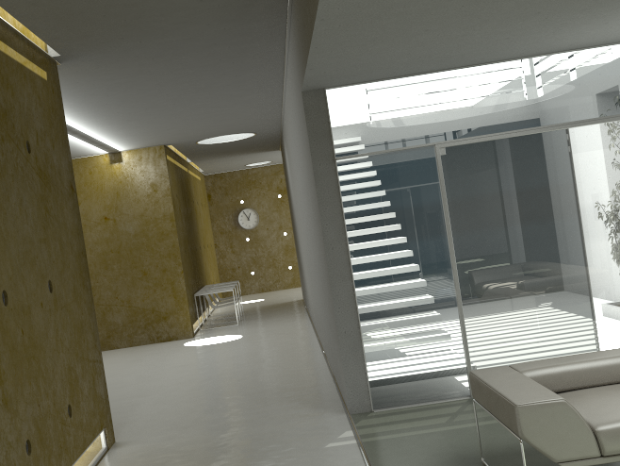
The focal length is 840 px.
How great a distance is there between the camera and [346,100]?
694 cm

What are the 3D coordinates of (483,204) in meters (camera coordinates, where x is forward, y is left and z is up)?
(6.95, -1.42, 0.23)

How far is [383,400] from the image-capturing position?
6.97m

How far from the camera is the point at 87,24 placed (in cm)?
604

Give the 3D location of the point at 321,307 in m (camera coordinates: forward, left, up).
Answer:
(9.29, -0.13, -0.83)

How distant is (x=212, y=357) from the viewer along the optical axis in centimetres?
1144

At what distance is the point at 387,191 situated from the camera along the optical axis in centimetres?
696

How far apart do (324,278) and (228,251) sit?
14.4 meters

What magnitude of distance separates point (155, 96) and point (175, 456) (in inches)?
178

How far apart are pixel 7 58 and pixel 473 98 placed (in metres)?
3.67

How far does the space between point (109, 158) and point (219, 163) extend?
5470mm

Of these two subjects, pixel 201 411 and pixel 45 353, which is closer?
pixel 45 353

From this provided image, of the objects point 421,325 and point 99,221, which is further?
point 99,221

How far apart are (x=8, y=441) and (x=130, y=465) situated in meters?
1.87

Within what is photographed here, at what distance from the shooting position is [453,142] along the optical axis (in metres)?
6.92

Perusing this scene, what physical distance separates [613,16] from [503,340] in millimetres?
2633

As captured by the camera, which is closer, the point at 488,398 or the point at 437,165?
the point at 488,398

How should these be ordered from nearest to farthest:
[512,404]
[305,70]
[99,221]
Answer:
[512,404], [305,70], [99,221]

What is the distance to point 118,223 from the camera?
13948 millimetres

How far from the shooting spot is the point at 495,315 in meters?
6.96

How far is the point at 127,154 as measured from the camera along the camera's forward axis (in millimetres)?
13948

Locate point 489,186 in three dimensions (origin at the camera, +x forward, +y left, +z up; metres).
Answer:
(6.95, -1.46, 0.38)

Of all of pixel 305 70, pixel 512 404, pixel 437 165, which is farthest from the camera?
pixel 437 165
